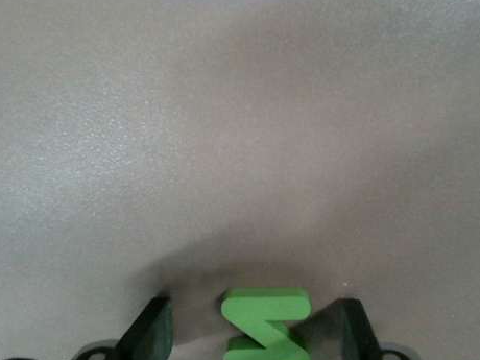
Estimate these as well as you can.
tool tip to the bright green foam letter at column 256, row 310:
0.026 m
